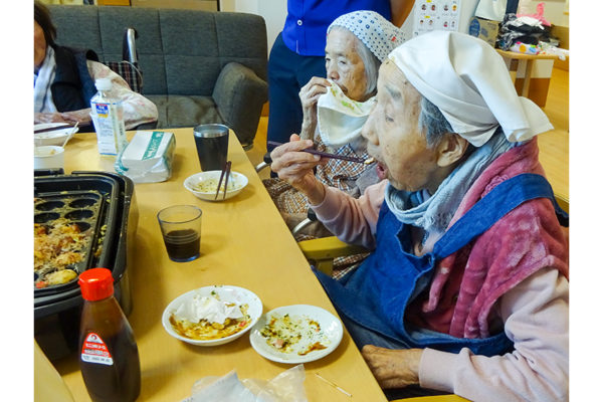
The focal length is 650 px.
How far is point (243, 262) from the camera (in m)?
1.056
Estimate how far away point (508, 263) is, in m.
0.916
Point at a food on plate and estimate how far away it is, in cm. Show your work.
Pixel: (209, 318)
Edges: (170, 321), (248, 316)
Span in the image = sqrt((248 - 170)^2 + (321 - 316)^2) = 78 px
Real span: about 11.0 cm
Depth = focal length * real span / span in the image = 650 * 11.0 / 78 = 91.7 cm
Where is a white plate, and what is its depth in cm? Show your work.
Pixel: (225, 296)
Edges: (161, 321), (260, 302)
Span in the image = sqrt((260 - 161)^2 + (321 - 302)^2) = 101 px
Real span: about 14.8 cm
Depth = focal length * real span / span in the image = 650 * 14.8 / 101 = 95.2 cm
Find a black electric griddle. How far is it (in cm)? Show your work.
Pixel: (104, 247)
Edges: (57, 358), (99, 173)
Span in the image = sqrt((99 - 57)^2 + (358 - 173)^2) = 190 px
Real span: about 28.4 cm
Depth = focal length * real span / span in the image = 650 * 28.4 / 190 = 97.2 cm
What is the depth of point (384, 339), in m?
1.068
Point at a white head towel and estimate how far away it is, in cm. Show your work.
Pixel: (469, 85)
Edges: (407, 41), (536, 134)
Span in the image = sqrt((536 - 407)^2 + (134 - 41)^2) = 159 px
Real span: about 23.6 cm
Depth = focal length * real span / span in the image = 650 * 23.6 / 159 = 96.5 cm
